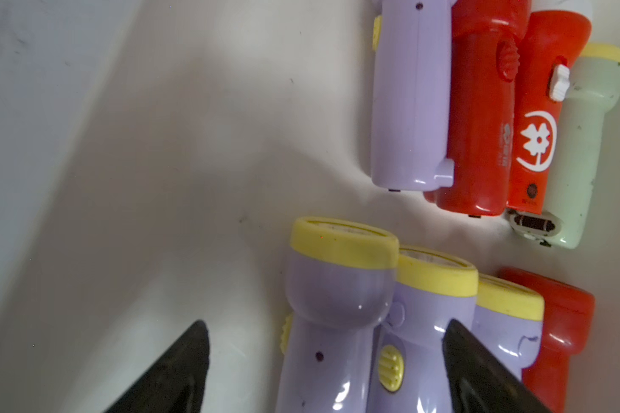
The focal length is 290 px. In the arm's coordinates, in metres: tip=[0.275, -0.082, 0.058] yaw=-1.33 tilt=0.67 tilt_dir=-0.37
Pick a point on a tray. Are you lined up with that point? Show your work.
Tray: pixel (183, 141)
Where the gripper would land if lowered vertically: (317, 323)
Offset right in the picture ≈ -0.046 m
Offset up in the picture ≈ 0.064 m
Picture right, in the arm's axes = (cos(yaw), sin(yaw)) = (cos(-1.33), sin(-1.33)) = (0.238, -0.971)
Picture up, in the arm's axes = (-sin(yaw), cos(yaw)) = (0.971, 0.238)
Move = offset right * picture right + offset up * picture up = -0.046 * (0.238, -0.971) + 0.064 * (0.971, 0.238) = (0.051, 0.060) m
New position = tip + move = (0.275, -0.082) + (0.051, 0.060) = (0.326, -0.022) m
Length of the move = sqrt(0.051^2 + 0.060^2) = 0.079 m
Lined up (within 0.02 m)? 0.079 >= 0.02, so no
